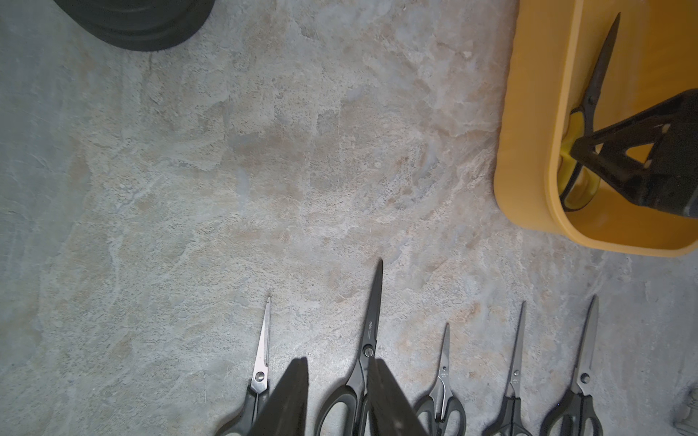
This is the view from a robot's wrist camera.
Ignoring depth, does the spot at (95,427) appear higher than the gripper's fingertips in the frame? no
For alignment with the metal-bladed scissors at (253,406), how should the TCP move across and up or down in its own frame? 73 mm to the left and 125 mm down
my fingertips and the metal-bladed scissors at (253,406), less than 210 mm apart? yes
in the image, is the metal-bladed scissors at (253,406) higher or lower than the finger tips lower
